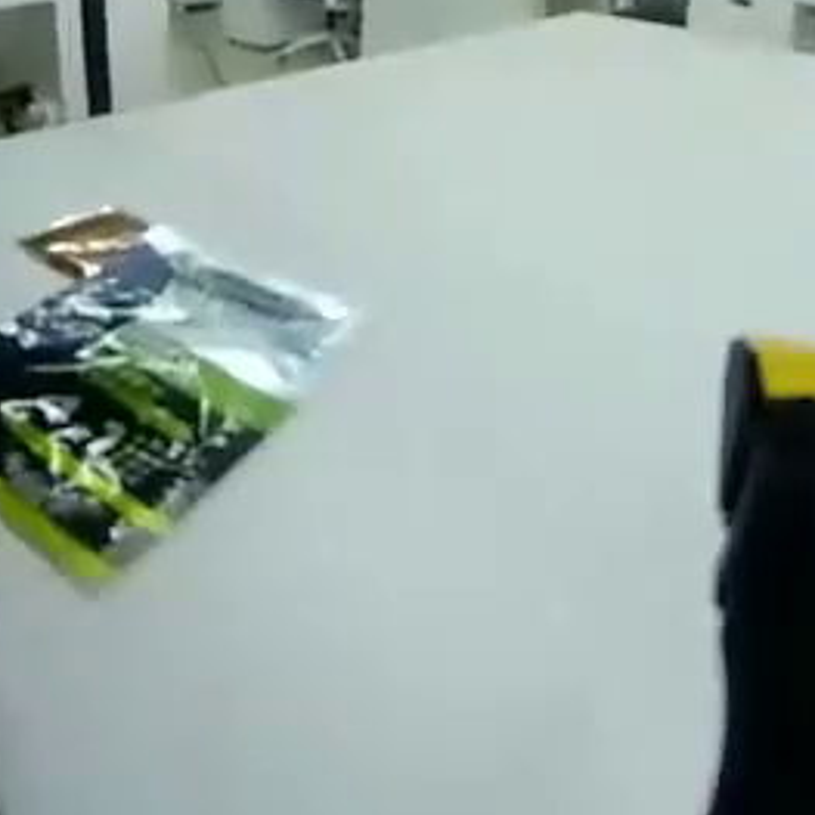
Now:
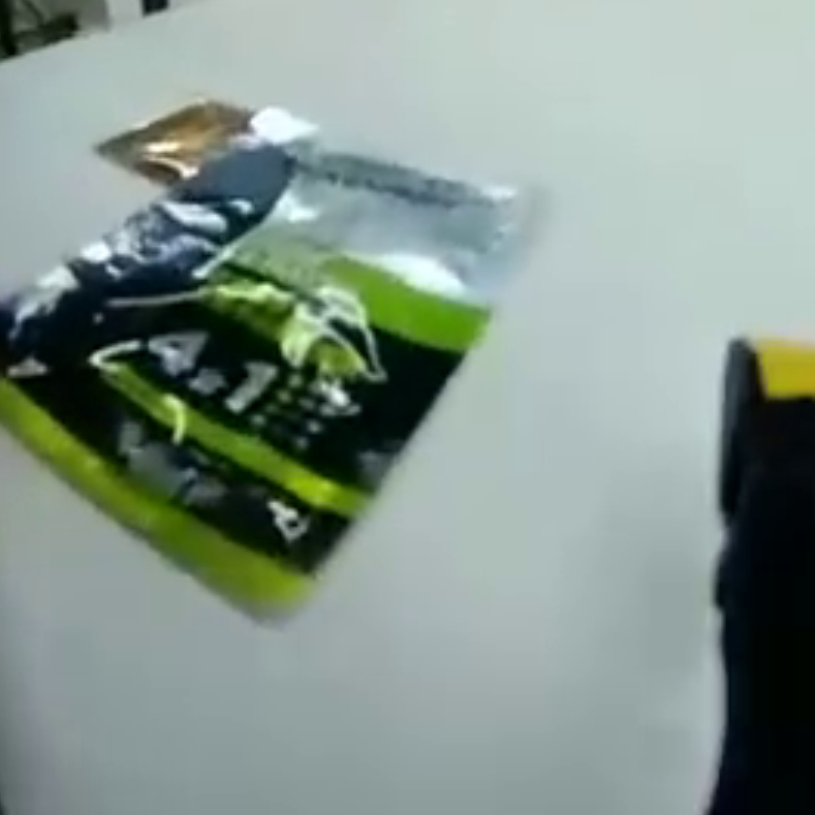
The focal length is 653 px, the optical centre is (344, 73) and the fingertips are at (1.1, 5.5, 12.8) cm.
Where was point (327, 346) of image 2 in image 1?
[167, 415]
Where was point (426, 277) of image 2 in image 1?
[254, 372]
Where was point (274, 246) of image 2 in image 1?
[143, 337]
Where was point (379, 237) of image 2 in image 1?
[227, 338]
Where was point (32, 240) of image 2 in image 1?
out of view
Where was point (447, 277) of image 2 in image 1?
[271, 374]
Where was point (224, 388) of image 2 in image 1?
[88, 438]
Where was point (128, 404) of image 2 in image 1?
[16, 441]
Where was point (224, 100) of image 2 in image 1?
[129, 212]
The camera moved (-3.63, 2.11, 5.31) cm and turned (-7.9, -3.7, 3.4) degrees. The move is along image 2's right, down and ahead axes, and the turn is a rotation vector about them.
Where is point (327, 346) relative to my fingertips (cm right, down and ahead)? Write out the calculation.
Same point in image 1: (167, 415)
Lens distortion: too large to triangulate
Depth by eye: about 15.8 cm
Right of the camera: about -0.4 cm
Down from the camera: about 7.0 cm
From the fingertips = (right, down, depth) - fingertips = (-0.4, 7.0, 15.8) - (1.1, 5.5, 12.8) = (-1.5, 1.5, 3.0) cm
Between the fingers? no
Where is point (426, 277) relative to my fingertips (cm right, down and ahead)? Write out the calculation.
Same point in image 1: (254, 372)
Lens distortion: too large to triangulate
Depth by eye: about 18.2 cm
Right of the camera: about 2.4 cm
Down from the camera: about 5.9 cm
From the fingertips = (right, down, depth) - fingertips = (2.4, 5.9, 18.2) - (1.1, 5.5, 12.8) = (1.3, 0.4, 5.4) cm
Between the fingers? no
